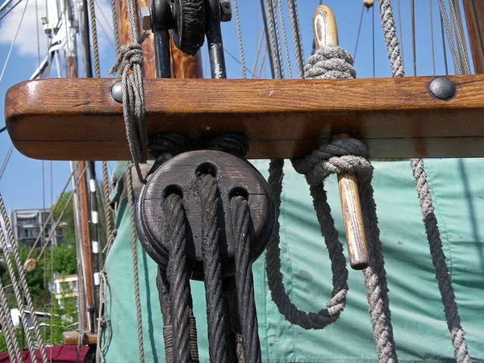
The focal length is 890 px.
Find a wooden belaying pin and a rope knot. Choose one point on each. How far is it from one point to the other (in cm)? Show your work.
Wooden belaying pin: pixel (344, 179), depth ≈ 134.8 cm
Rope knot: pixel (335, 161), depth ≈ 134.1 cm
Gap in the image plane ≈ 3.0 cm
Depth gap = 134.8 − 134.1 = 0.7 cm
Distance = √(gap in the image plane² + depth gap²) = √(3.0² + 0.7²) = 3.1 cm
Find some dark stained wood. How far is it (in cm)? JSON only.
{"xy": [191, 194], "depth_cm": 127.7}
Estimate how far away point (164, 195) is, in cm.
127.6
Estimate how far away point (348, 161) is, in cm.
133.8
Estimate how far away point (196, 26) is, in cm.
134.8
